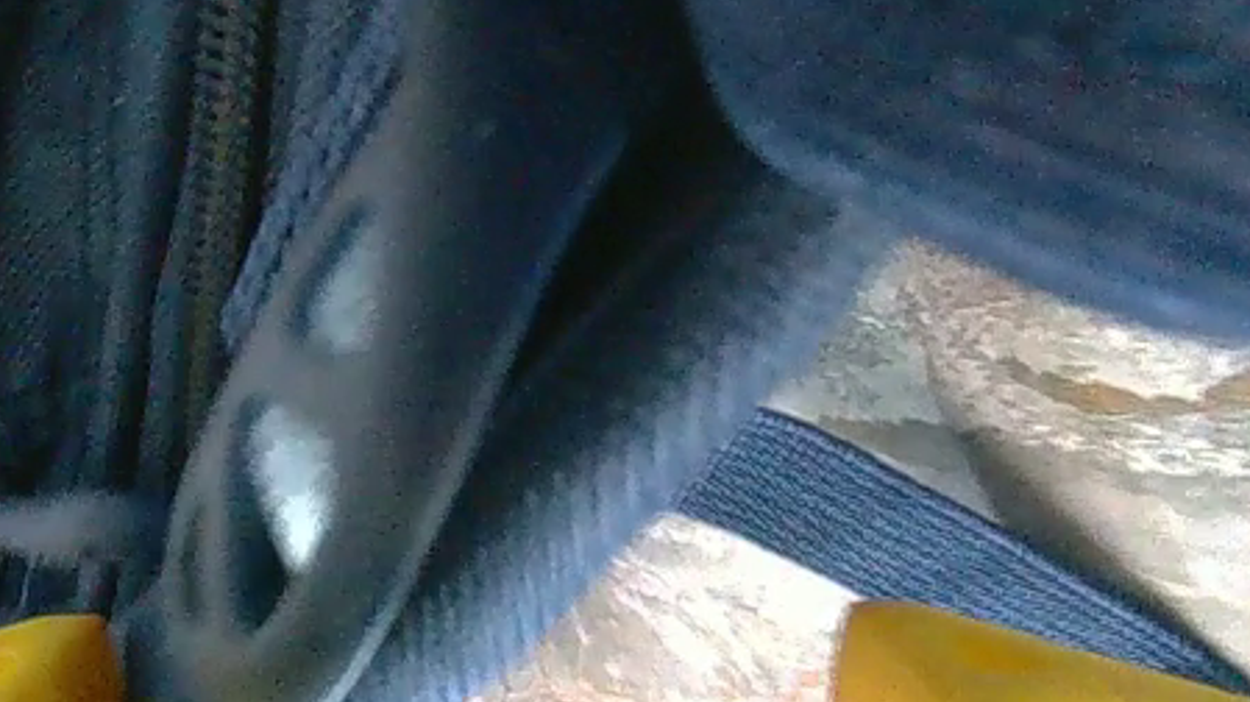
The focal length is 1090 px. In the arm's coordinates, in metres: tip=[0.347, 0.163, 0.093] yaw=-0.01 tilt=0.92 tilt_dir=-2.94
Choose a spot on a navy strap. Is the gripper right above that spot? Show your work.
Navy strap: pixel (792, 488)
Spot straight below the gripper: (478, 663)
Offset right in the image ≈ -0.015 m (as if seen from straight overhead; perspective puts the point's pixel right of the landing spot)
Offset up in the image ≈ -0.039 m (as if seen from straight overhead; perspective puts the point's pixel above the landing spot)
Image right, in the arm's axes = (cos(yaw), sin(yaw)) = (cos(-0.01), sin(-0.01)) = (1.000, -0.010)
Image up, in the arm's axes = (-sin(yaw), cos(yaw)) = (0.010, 1.000)
Move = offset right · image right + offset up · image up = -0.015 · (1.000, -0.010) + (-0.039) · (0.010, 1.000) = (-0.015, -0.039) m
New position = tip + move = (0.347, 0.163) + (-0.015, -0.039) = (0.332, 0.124) m
Length of the move = √((-0.015)² + (-0.039)²) = 0.042 m
Lined up (within 0.02 m)? 0.042 ≥ 0.02, so no
